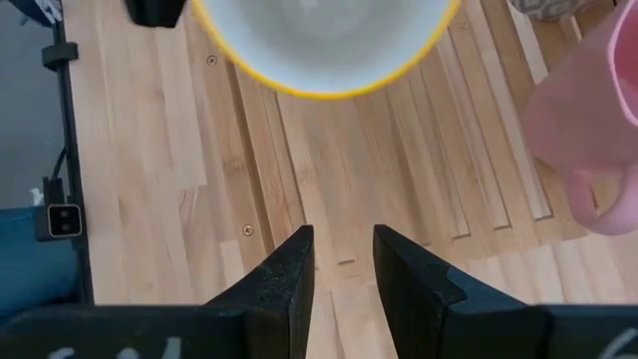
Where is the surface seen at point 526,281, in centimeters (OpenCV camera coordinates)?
(23.5, 11.3, 35.7)

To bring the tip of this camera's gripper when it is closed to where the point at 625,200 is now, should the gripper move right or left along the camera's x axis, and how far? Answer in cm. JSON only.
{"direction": "right", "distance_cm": 12.2}

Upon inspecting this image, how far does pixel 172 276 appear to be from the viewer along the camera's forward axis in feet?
1.410

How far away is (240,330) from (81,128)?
55.4 centimetres

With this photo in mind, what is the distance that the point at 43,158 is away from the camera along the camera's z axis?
0.468 metres

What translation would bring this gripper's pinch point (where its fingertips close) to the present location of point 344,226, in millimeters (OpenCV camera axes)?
(10, 15, 128)

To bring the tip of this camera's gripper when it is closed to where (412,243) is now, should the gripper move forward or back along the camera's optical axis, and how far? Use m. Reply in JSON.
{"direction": "back", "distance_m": 0.020}

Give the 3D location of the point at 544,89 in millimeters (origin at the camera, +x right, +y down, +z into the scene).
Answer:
(135, -54, 189)

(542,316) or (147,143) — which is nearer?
(542,316)

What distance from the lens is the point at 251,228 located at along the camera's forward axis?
0.811ft

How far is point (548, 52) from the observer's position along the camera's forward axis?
22.6 centimetres

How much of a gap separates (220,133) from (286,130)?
5.4cm

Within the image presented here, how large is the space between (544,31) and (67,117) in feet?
1.912

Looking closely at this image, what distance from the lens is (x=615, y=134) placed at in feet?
0.439

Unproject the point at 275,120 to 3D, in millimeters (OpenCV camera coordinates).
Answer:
(-31, -47, 253)

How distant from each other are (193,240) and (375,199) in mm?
290

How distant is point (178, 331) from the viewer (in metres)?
0.036

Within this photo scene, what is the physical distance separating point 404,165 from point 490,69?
9.3 centimetres

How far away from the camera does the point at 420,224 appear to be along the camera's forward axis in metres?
0.229

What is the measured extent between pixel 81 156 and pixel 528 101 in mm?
545

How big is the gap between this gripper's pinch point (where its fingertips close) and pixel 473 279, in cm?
4.7

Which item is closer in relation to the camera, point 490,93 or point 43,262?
point 490,93

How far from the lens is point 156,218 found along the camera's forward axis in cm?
44.0

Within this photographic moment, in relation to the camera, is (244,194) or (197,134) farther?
(197,134)

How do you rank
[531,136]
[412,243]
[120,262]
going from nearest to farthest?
1. [412,243]
2. [531,136]
3. [120,262]

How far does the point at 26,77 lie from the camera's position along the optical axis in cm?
48.9

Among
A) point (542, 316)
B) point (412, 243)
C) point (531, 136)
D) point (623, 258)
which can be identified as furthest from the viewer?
point (623, 258)
